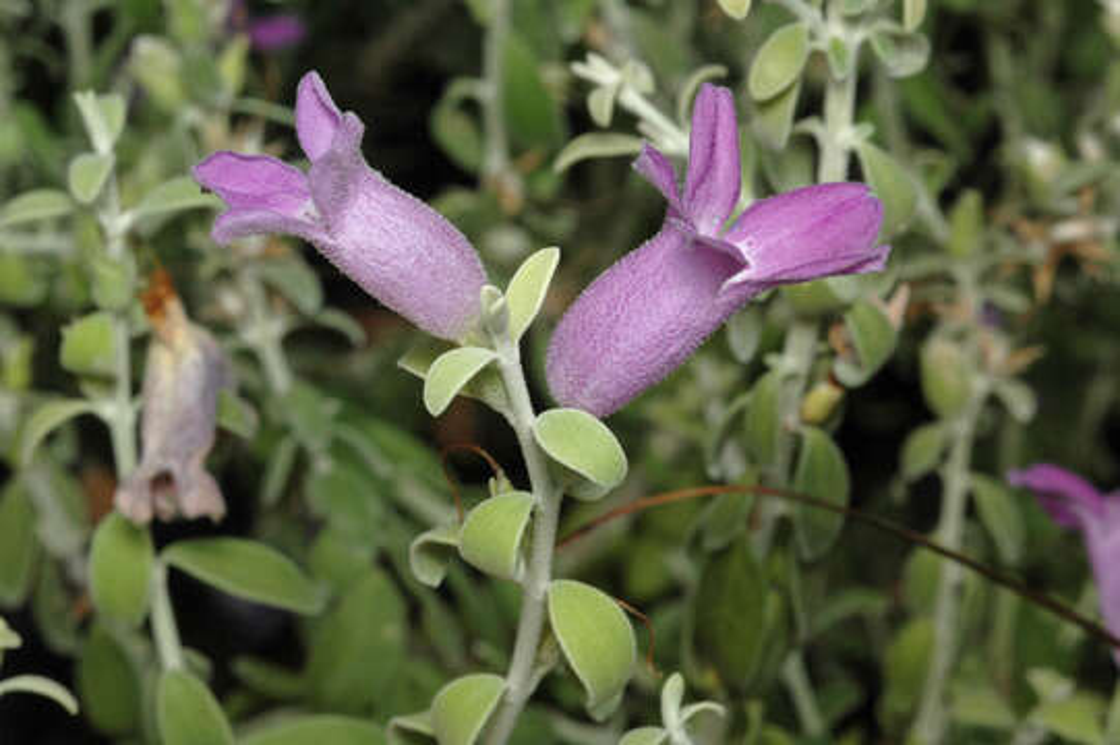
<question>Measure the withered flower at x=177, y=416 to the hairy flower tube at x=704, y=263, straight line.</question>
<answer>46 millimeters</answer>
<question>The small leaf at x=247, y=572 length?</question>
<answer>13 millimeters</answer>
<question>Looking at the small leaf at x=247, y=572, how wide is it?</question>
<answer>4 millimeters</answer>
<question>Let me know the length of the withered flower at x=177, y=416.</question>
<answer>18 millimeters</answer>
